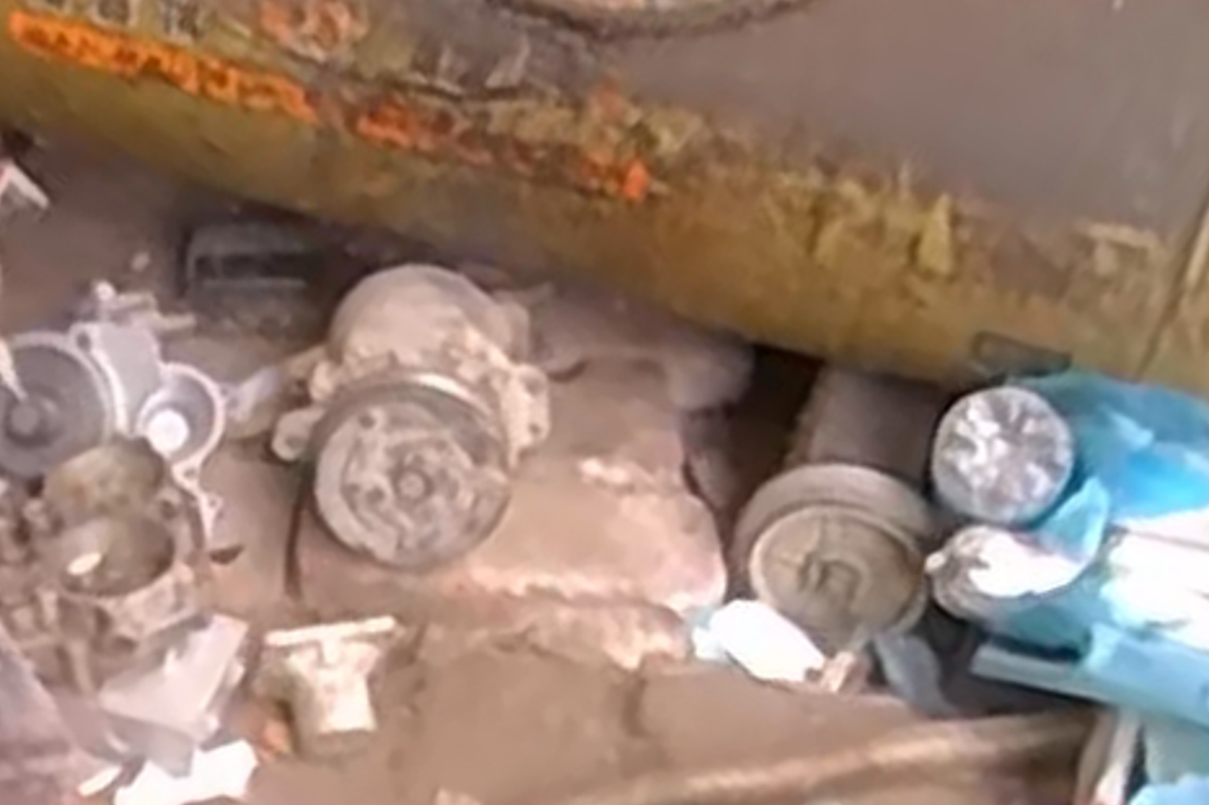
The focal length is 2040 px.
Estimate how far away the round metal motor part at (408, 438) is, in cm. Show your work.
Edges: (483, 288), (345, 553)
Real size ≈ 16.2 cm
Size in the image = sqrt((483 - 345)^2 + (553 - 288)^2) = 299 px
Distance from the camera = focal length * real size / size in the image = 2040 * 16.2 / 299 = 110.5 cm
